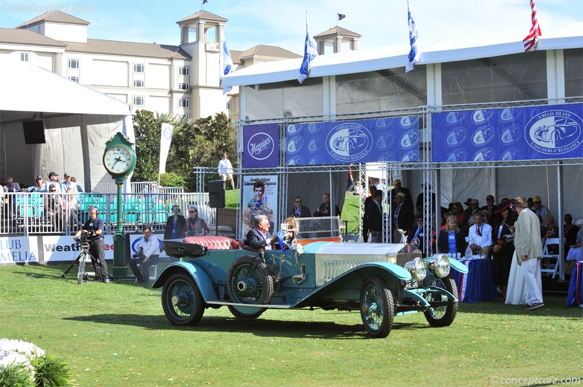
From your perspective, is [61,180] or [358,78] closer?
[358,78]

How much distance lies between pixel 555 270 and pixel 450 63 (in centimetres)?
493

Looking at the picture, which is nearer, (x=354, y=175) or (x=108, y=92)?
(x=354, y=175)

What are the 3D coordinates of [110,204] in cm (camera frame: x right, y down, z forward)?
(-491, 31, 2022)

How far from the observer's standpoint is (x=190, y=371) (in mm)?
7156

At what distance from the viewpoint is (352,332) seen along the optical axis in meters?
9.51

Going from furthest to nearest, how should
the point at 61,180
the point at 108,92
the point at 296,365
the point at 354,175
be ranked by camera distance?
the point at 108,92 > the point at 61,180 > the point at 354,175 > the point at 296,365

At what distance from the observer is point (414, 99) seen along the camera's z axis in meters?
16.4

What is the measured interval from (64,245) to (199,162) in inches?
1320

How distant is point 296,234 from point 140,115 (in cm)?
4738

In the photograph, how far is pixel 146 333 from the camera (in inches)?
373

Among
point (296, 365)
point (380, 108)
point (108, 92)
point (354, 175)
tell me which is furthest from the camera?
point (108, 92)

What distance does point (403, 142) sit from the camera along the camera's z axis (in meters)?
15.8

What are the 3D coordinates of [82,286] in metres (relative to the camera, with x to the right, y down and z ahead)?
(-4.42, 1.96, 15.74)

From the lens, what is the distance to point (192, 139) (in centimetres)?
5381

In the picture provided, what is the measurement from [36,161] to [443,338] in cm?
1957

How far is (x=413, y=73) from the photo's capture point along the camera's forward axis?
53.7ft

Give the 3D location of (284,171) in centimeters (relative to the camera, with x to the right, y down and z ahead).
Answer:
(-16, -54, 1812)

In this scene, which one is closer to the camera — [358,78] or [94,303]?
[94,303]

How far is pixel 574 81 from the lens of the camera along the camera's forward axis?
46.9ft

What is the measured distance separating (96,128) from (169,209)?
385 centimetres

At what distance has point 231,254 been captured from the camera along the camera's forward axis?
1022 cm

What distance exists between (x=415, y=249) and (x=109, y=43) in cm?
7289
